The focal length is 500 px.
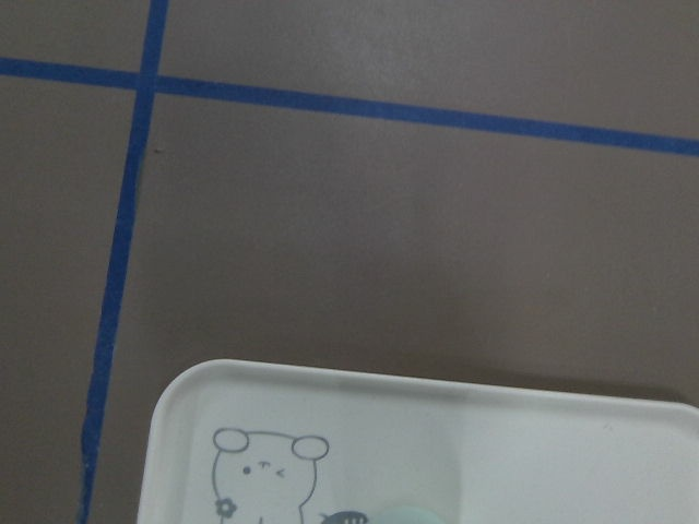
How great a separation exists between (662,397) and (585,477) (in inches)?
2.57

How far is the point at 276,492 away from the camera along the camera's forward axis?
0.866ft

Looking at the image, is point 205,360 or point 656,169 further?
point 656,169

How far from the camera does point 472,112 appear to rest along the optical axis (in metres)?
0.297

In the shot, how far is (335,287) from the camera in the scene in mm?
281

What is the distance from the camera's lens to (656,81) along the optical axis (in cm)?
30.8

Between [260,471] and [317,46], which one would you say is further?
[317,46]

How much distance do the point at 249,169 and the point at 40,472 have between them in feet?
0.634

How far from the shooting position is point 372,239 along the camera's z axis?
0.285 m

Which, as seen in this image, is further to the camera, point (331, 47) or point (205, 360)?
point (331, 47)

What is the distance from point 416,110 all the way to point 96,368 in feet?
0.747

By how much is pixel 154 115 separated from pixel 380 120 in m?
0.128

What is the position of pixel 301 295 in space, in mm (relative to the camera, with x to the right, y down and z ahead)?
(-26, 19, 279)

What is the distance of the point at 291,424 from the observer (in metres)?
0.267

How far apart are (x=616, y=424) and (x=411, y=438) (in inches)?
4.58

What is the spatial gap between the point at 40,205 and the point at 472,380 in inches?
10.07

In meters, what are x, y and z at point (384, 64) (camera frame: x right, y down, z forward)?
(0.021, -0.115, 0.296)

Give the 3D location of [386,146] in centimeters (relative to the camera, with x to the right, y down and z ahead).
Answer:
(2.1, -6.6, 29.1)

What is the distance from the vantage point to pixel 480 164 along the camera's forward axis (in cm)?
29.4

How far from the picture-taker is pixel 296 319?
278 millimetres

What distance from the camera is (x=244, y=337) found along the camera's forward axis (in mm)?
274
